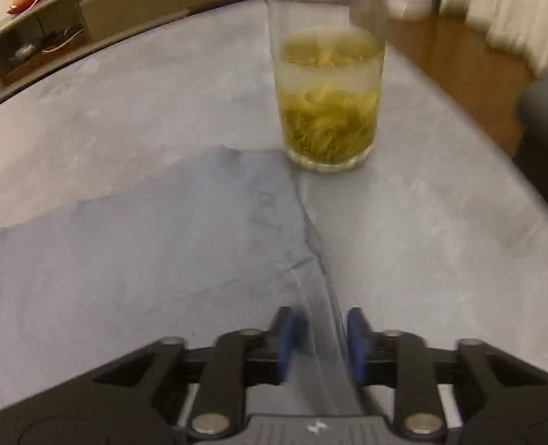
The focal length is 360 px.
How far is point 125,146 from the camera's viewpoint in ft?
1.05

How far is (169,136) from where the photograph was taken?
0.32 meters

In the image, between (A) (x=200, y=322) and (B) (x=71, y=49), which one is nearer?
(A) (x=200, y=322)

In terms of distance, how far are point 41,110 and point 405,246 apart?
49.7cm

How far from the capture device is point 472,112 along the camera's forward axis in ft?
3.44

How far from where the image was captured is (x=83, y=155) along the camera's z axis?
0.33 metres

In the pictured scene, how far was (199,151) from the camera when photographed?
297 millimetres

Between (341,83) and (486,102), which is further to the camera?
(486,102)

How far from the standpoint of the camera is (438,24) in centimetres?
147.3

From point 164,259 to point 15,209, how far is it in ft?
0.69

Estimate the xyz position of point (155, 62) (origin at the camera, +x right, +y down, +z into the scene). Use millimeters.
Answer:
(-160, -210, 423)

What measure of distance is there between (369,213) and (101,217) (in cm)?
20.8

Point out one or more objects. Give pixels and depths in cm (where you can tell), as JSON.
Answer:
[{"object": "pale grey bench", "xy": [483, 245], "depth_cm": 21.6}, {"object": "tall clear glass tumbler", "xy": [329, 77]}]

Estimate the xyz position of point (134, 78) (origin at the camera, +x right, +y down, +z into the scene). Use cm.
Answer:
(-18.0, -18.1, 40.5)

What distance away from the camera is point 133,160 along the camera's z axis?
11.91 inches

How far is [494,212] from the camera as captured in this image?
9.09 inches

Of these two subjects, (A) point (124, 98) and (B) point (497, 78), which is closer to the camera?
(A) point (124, 98)

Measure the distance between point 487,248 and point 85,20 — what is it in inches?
63.11
